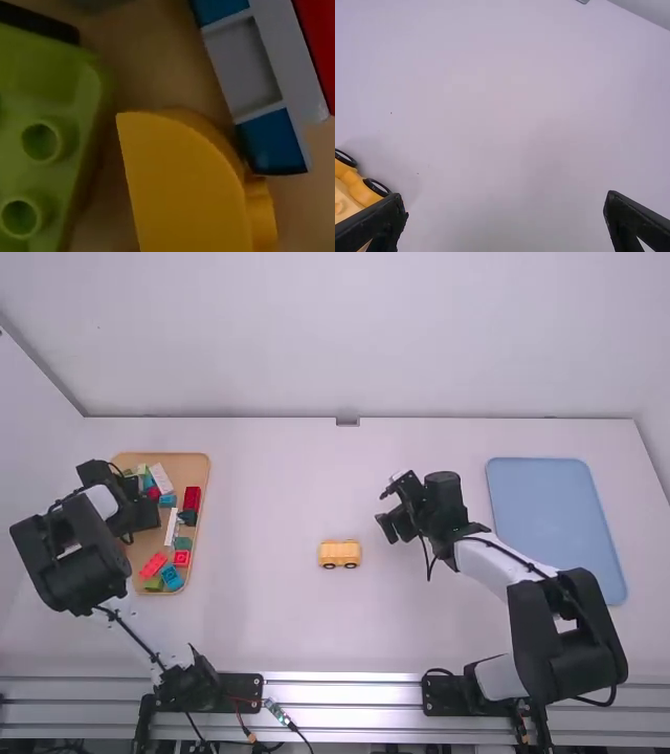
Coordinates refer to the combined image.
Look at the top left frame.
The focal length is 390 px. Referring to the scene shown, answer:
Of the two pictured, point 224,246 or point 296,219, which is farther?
point 296,219

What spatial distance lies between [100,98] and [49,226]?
1.14 inches

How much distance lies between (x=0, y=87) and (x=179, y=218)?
0.039 metres

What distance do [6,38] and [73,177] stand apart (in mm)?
29

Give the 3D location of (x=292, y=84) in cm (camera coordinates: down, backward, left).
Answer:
(-0.8, -7.5, -2.5)

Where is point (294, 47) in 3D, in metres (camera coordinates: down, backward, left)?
(-0.015, -0.074, -0.025)

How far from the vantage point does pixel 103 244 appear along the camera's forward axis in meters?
0.103

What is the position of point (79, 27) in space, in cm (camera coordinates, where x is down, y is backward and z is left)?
(-2.4, -10.0, 2.1)

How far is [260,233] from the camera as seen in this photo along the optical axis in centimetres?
6.7

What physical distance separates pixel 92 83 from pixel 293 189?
0.053 metres

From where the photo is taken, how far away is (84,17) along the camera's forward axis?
99 millimetres

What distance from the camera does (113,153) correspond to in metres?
0.100

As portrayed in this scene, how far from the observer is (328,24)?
69 mm

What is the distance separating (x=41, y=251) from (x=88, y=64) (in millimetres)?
41

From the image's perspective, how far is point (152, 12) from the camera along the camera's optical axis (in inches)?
3.76

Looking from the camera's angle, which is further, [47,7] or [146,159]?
[47,7]

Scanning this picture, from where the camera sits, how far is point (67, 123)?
0.082m

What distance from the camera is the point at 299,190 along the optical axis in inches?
3.61

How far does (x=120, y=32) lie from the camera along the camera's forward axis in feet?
0.320

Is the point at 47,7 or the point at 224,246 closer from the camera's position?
the point at 224,246
